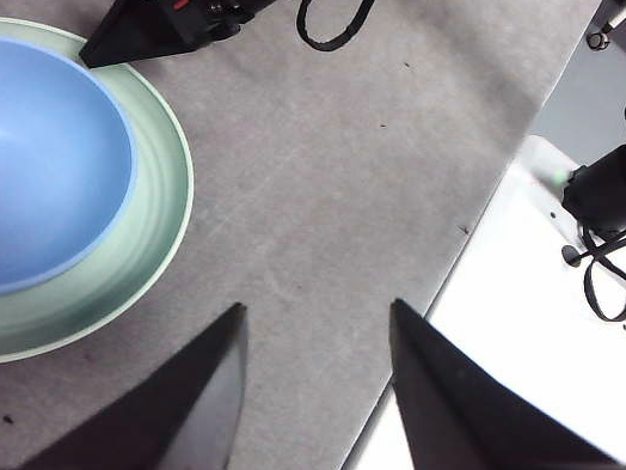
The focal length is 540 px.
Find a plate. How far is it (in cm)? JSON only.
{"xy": [169, 175], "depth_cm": 33.3}
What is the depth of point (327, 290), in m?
0.358
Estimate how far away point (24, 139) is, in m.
0.318
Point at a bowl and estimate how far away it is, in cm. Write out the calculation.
Location: (12, 163)
Edge pixels: (32, 46), (32, 286)
Apparent size = 286 - 46 = 240 px
Physical size: about 12.8 cm
Depth = focal length * physical size / apparent size = 540 * 12.8 / 240 = 28.8 cm
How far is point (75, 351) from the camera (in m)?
0.286
